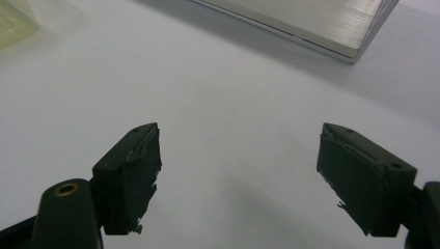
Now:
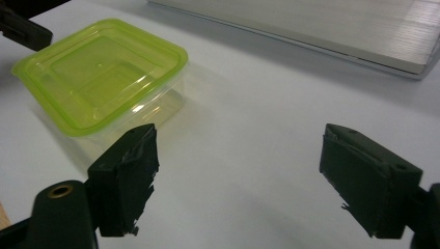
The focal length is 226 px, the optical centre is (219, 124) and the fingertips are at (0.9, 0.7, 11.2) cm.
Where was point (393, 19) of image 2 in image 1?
[335, 4]
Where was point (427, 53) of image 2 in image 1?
[360, 38]
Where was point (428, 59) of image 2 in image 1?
[360, 44]
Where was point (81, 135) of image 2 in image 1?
out of view
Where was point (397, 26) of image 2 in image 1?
[338, 11]
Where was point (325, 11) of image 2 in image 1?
out of view
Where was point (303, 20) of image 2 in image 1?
out of view
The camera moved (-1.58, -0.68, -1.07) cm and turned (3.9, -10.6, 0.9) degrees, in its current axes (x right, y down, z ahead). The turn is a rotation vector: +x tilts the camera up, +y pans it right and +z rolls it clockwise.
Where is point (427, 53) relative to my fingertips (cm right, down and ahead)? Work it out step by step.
Match in image 1: (360, 38)
Lens distortion: small
Without the rotation = (360, 38) rotated by (-3.9, 10.6, -0.9) degrees = (420, 41)
Disparity in y = 41 - 53 = -12 px
Pixels from centre = 41 - 124 = -83 px
Depth = (focal length · move down - pixels from centre · move ahead) / disparity = (226 · (-0.68) - (-83) · (-1.07)) / (-12) = (-153.68 - 88.81) / (-12) = -242.49 / (-12) = 20.2 cm
Right of the camera = (x - centre x) · depth / focal length = (427 - 219) · 20.2 / 226 = 18.6 cm
Down from the camera = (y - centre y) · depth / focal length = (53 - 124) · 20.2 / 226 = -6.3 cm
From the fingertips = (right, down, depth) - fingertips = (18.6, -6.3, 20.2) - (0.9, 0.7, 11.2) = (17.7, -7.0, 9.0) cm
Between the fingers? no
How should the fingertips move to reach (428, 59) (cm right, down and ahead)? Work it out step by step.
Match in image 1: (360, 44)
Lens distortion: small, but the shift is too small to rely on once the turn is undone
Depth ≈ 19.7 cm
Right of the camera = (x - centre x) · depth / focal length = (428 - 219) · 19.7 / 226 = 18.2 cm
Down from the camera = (y - centre y) · depth / focal length = (59 - 124) · 19.7 / 226 = -5.7 cm
From the fingertips = (right, down, depth) - fingertips = (18.2, -5.7, 19.7) - (0.9, 0.7, 11.2) = (17.3, -6.4, 8.5) cm
Between the fingers? no
